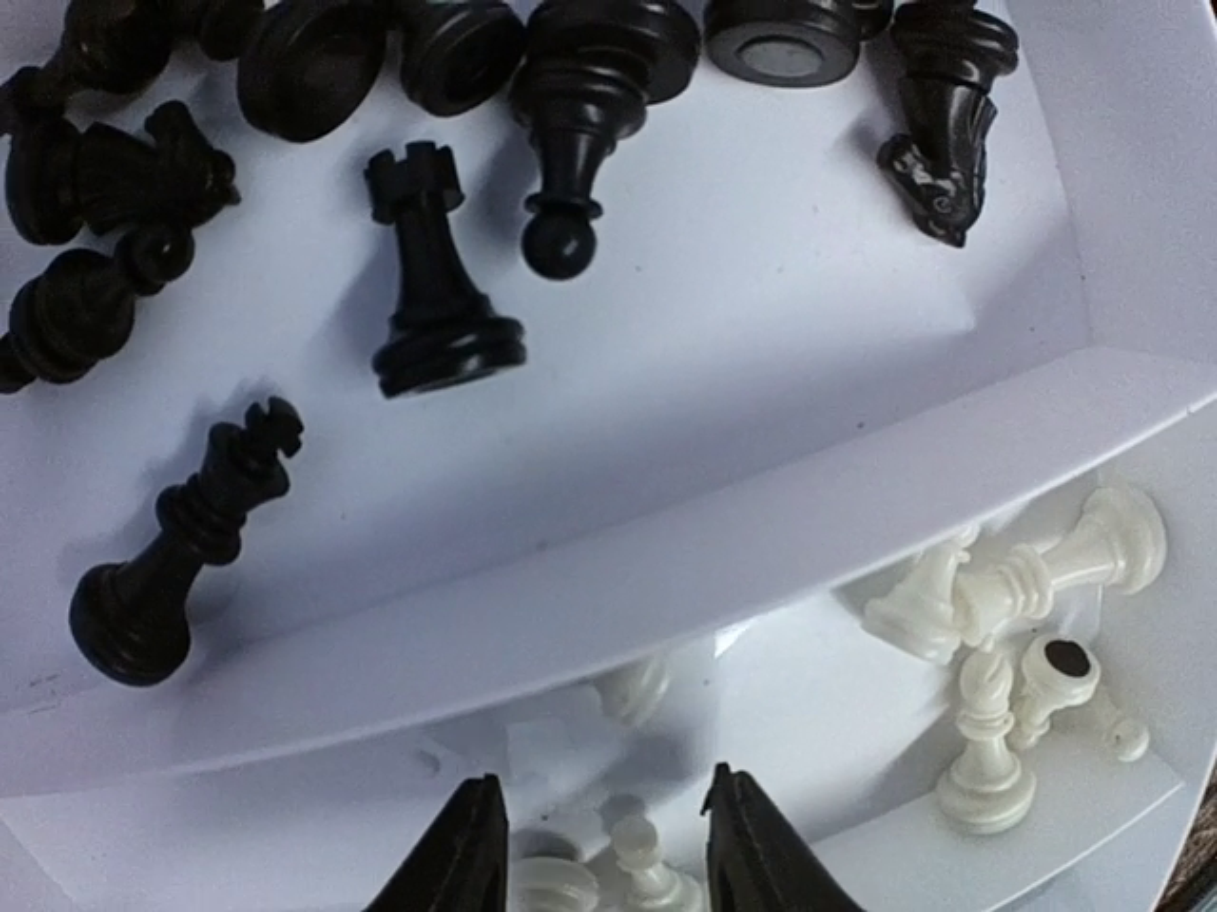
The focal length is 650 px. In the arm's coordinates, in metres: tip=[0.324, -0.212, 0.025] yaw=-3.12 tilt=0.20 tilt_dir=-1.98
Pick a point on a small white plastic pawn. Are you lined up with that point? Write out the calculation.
Small white plastic pawn: at (1062, 673)
Spot straight below the gripper: (604, 777)
Error right in the image ≈ 0.081 m
Error up in the image ≈ 0.013 m
Image right, in the arm's axes = (cos(yaw), sin(yaw)) = (cos(-3.12), sin(-3.12)) = (-1.000, -0.022)
Image up, in the arm's axes = (-sin(yaw), cos(yaw)) = (0.022, -1.000)
Move = error right × image right + error up × image up = 0.081 × (-1.000, -0.022) + 0.013 × (0.022, -1.000) = (-0.081, -0.015) m
New position = tip + move = (0.324, -0.212) + (-0.081, -0.015) = (0.243, -0.227) m
Length of the move = √((-0.081)² + (-0.015)²) = 0.082 m
Lined up (within 0.02 m)? 0.082 ≥ 0.02, so no
